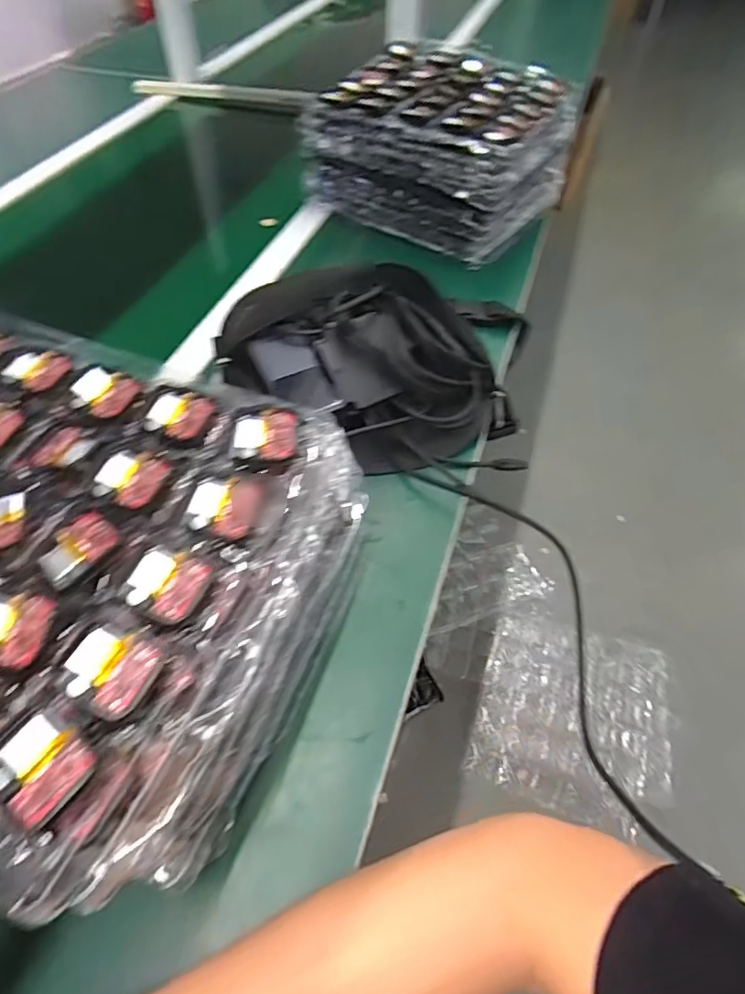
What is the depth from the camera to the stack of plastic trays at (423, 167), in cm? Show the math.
Edges: (302, 111), (564, 182)
Physical size across the line of sight ≈ 37.8 cm
Size in the image = √((564 - 302)² + (182 - 111)²) = 271 px
Focal length ≈ 560 px
Distance from the camera = focal length · physical size / size in the image = 560 · 37.8 / 271 = 78.1 cm
